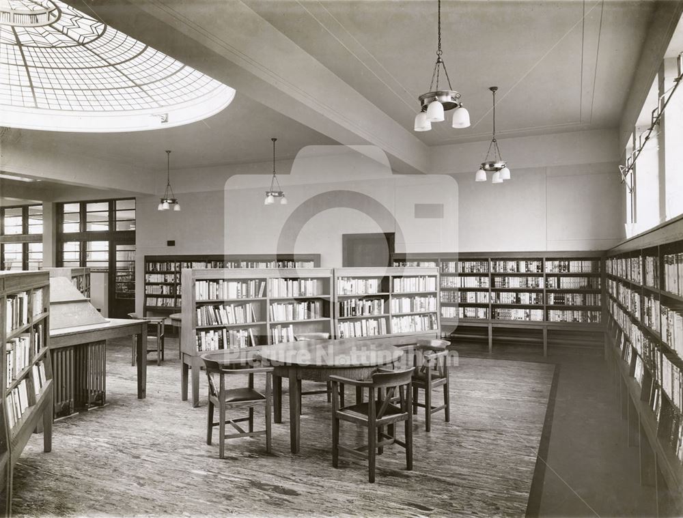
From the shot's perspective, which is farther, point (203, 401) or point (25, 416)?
point (203, 401)

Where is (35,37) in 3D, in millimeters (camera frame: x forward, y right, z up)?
(6434, -4031, 2927)

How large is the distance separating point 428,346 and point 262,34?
3719 millimetres

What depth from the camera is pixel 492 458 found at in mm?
4027

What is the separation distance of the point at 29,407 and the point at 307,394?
2.75m

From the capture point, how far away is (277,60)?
201 inches

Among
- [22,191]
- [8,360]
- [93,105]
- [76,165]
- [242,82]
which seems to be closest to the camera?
[8,360]

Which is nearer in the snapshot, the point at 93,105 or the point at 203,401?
the point at 203,401

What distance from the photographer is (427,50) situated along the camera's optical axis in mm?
5660

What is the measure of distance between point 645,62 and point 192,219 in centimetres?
994

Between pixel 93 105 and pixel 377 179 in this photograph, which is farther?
pixel 377 179

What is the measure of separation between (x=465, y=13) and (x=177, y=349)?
311 inches

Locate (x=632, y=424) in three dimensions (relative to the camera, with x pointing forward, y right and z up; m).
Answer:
(4.54, 2.70, -1.54)

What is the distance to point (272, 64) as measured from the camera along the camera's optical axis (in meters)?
5.00

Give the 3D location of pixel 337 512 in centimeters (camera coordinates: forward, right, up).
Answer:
(314, -3, -163)

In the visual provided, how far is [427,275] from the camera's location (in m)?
8.05

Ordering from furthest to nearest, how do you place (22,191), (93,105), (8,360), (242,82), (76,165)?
(22,191) → (76,165) → (93,105) → (242,82) → (8,360)

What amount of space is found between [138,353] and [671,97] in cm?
638

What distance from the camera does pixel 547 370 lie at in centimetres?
753

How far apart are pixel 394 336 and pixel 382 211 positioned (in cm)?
382

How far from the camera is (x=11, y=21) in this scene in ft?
19.4

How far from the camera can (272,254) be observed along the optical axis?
37.6ft

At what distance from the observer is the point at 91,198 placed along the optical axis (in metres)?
13.3
